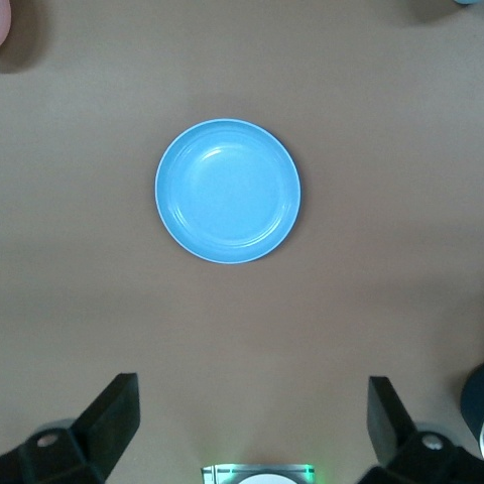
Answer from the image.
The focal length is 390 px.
Query: How far would the fingers have to move in a straight line to touch the blue plate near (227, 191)? Report lengths in m. Roughly is fine.
Result: 0.41 m
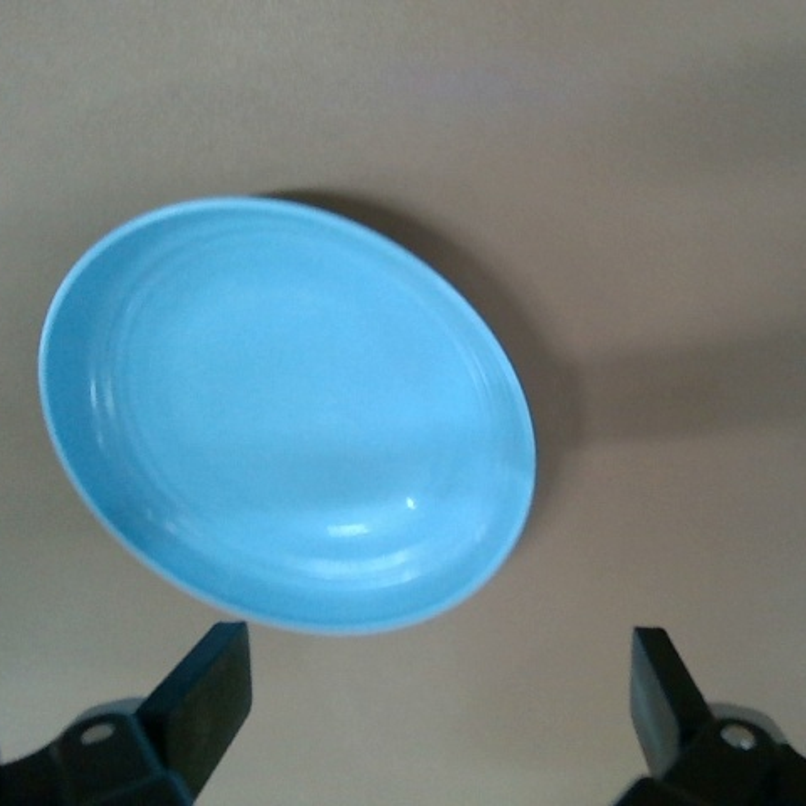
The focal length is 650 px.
Query: How far would the fingers have to move in a straight line to touch the blue plate near (282, 413)? Report lengths in m. Roughly is fine.
Result: 0.14 m
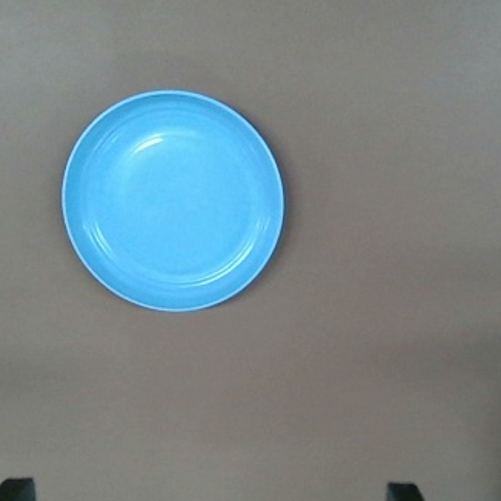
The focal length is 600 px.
Query: How far would the fingers have to move in a straight line to touch the blue plate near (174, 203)? Report lengths in m. Roughly is fine.
Result: 0.41 m
